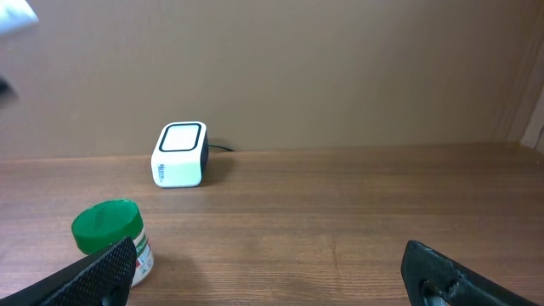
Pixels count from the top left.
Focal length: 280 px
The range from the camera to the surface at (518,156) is 564 millimeters.
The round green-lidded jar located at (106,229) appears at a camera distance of 277 millimeters.
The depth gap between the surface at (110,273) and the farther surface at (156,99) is 522 millimeters.
